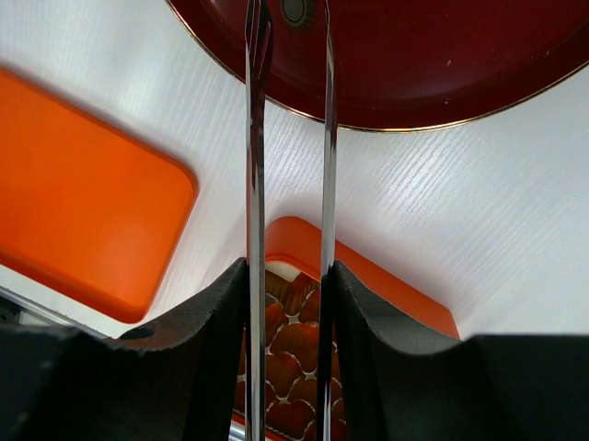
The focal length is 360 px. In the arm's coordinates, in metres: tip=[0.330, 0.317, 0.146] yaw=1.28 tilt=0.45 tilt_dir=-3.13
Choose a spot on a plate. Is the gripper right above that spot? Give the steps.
Plate: pixel (442, 83)
Where the gripper would land: (317, 170)
Offset right in the image ≈ 0.076 m
Offset up in the image ≈ 0.062 m
Image right, in the arm's axes = (cos(yaw), sin(yaw)) = (cos(1.28), sin(1.28)) = (0.287, 0.958)
Image up, in the arm's axes = (-sin(yaw), cos(yaw)) = (-0.958, 0.287)
Move = offset right · image right + offset up · image up = 0.076 · (0.287, 0.958) + 0.062 · (-0.958, 0.287) = (-0.038, 0.091) m
Target = tip + move = (0.330, 0.317) + (-0.038, 0.091) = (0.292, 0.408) m
Length of the move = √((-0.038)² + 0.091²) = 0.099 m
Lined up (within 0.02 m)? 0.099 ≥ 0.02, so no
